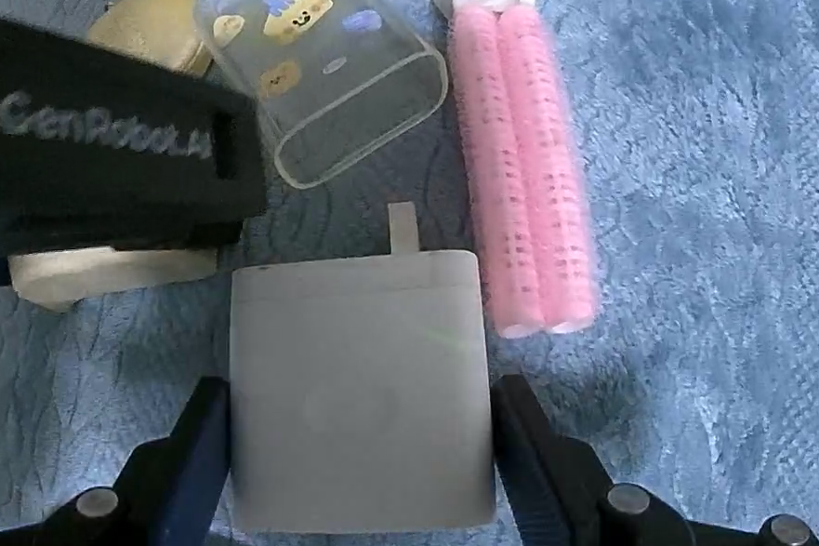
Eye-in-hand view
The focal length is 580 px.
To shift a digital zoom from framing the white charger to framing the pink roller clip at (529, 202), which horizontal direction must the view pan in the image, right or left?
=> right
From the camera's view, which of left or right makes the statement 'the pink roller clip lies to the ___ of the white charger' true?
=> right
